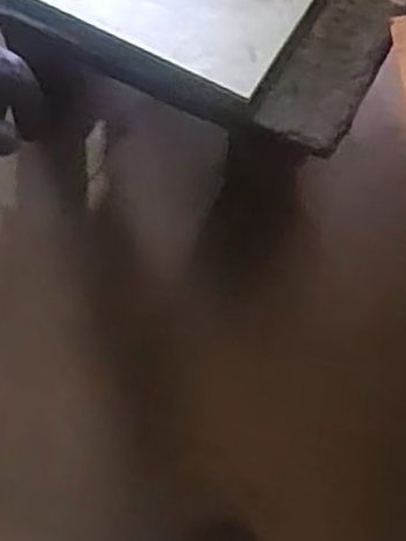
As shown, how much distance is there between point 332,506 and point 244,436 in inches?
3.98

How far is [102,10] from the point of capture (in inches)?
26.24

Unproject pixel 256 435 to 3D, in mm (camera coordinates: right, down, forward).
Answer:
(50, 155, 869)

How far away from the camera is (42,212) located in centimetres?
92.2

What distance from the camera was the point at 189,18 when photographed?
26.17 inches

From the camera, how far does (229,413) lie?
0.878 metres

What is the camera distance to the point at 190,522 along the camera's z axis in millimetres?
825

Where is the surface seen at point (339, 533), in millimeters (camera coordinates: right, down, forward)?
(118, 227, 813)

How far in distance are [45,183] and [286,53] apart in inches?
14.07

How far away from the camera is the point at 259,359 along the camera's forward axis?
0.900 meters

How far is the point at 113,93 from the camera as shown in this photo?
916 mm

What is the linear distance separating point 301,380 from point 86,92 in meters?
0.373

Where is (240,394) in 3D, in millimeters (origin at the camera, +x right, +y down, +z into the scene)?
(36, 120, 888)

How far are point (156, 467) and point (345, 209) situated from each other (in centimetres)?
31.9

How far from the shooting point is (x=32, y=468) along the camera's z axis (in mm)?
837

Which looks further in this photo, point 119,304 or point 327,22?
point 119,304

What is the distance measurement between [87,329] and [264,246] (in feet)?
0.669

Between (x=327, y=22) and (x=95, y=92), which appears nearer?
(x=327, y=22)

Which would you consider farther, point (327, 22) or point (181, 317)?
point (181, 317)

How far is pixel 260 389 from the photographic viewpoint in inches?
35.00

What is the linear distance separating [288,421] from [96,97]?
387 millimetres
